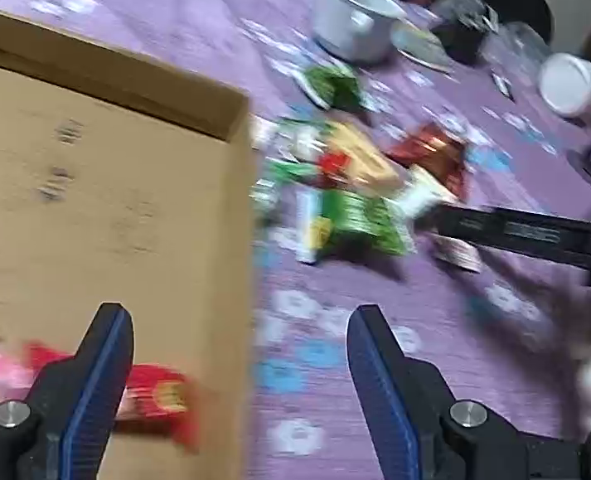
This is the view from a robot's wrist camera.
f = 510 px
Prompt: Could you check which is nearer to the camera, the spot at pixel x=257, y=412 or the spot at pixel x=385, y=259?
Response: The spot at pixel x=257, y=412

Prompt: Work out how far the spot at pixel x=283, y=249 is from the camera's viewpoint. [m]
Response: 0.282 metres

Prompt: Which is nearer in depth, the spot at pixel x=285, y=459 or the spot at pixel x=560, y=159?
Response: The spot at pixel x=285, y=459

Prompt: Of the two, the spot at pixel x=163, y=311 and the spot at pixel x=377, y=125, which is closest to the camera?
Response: The spot at pixel x=163, y=311

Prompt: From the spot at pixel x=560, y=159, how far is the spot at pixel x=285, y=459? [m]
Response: 0.499 metres

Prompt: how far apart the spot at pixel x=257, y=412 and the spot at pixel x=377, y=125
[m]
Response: 0.279 metres

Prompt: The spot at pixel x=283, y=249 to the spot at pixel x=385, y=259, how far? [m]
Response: 0.067 metres

